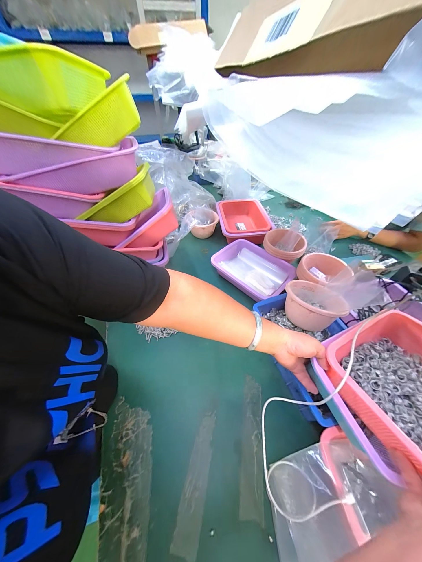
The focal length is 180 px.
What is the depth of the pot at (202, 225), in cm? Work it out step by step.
Edge pixels: (203, 207), (203, 239)
Real size ≈ 14.7 cm
Apparent size = 239 - 207 = 32 px
Distance = focal length × real size / apparent size = 180 × 14.7 / 32 = 82.7 cm
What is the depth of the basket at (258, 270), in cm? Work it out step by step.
Edge pixels: (223, 247), (283, 290)
Real size ≈ 27.1 cm
Apparent size = √((283 - 223)² + (290 - 247)²) = 74 px
Distance = focal length × real size / apparent size = 180 × 27.1 / 74 = 65.9 cm
